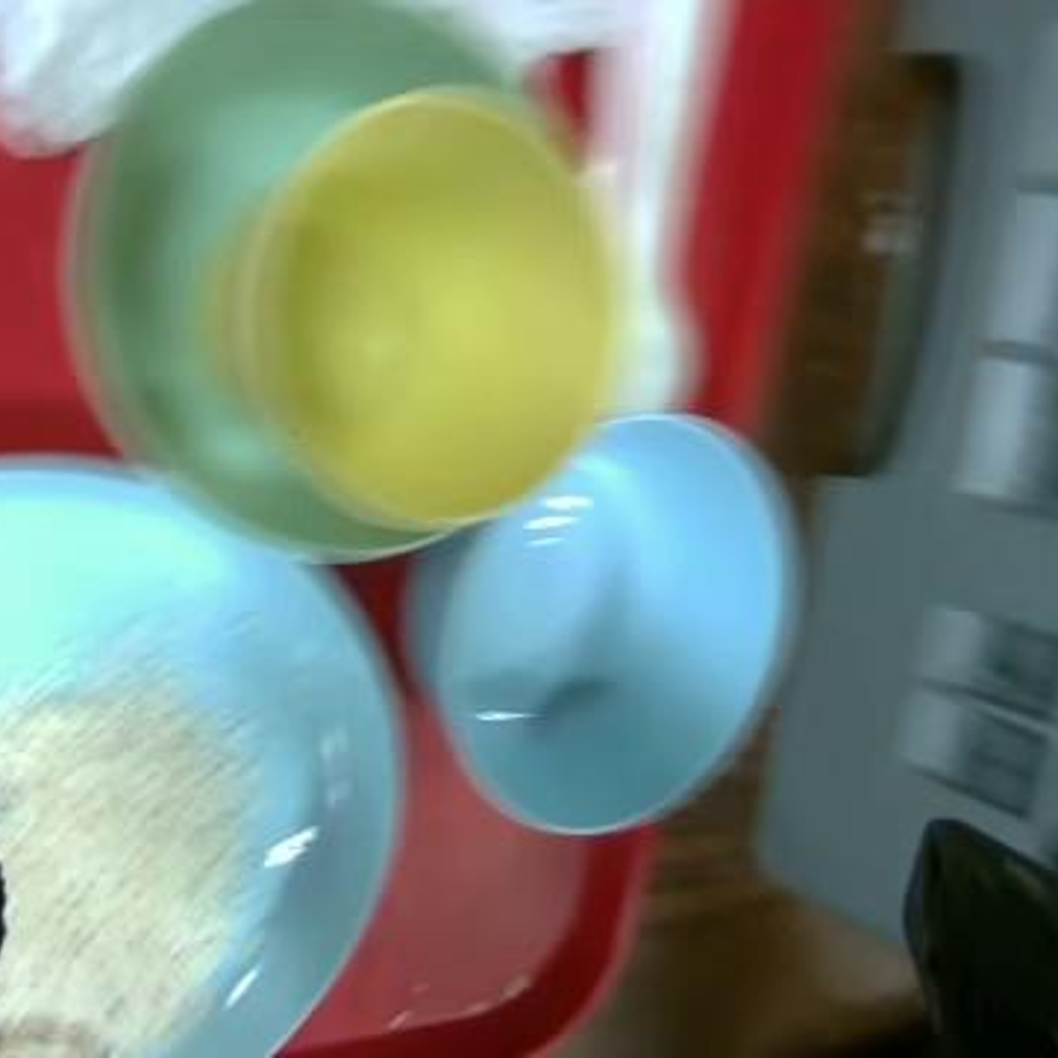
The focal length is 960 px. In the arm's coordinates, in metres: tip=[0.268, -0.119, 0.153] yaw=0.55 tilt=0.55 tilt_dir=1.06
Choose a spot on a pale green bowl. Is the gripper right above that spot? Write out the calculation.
Pale green bowl: pixel (286, 63)
Going straight down, the gripper lands at: (142, 553)
Gap right in the picture ~ 0.033 m
Gap up in the picture ~ 0.112 m
Picture right, in the arm's axes = (cos(yaw), sin(yaw)) = (cos(0.55), sin(0.55)) = (0.853, 0.523)
Picture up, in the arm's axes = (-sin(yaw), cos(yaw)) = (-0.523, 0.853)
Move = gap right * picture right + gap up * picture up = 0.033 * (0.853, 0.523) + 0.112 * (-0.523, 0.853) = (-0.030, 0.113) m
New position = tip + move = (0.268, -0.119) + (-0.030, 0.113) = (0.238, -0.006) m
Length of the move = sqrt((-0.030)**2 + 0.113**2) = 0.117 m
Lined up (within 0.02 m)? 0.117 >= 0.02, so no
